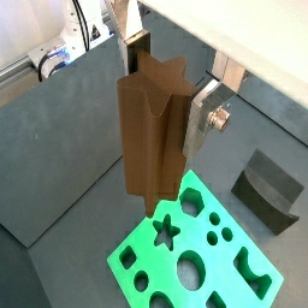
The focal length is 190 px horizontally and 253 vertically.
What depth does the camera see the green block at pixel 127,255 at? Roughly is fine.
15 in

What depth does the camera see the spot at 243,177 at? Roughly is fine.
16 in

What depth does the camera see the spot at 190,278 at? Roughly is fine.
15 in

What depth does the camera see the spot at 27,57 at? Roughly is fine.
28 in

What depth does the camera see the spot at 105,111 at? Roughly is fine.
19 in

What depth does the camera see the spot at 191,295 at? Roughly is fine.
13 in

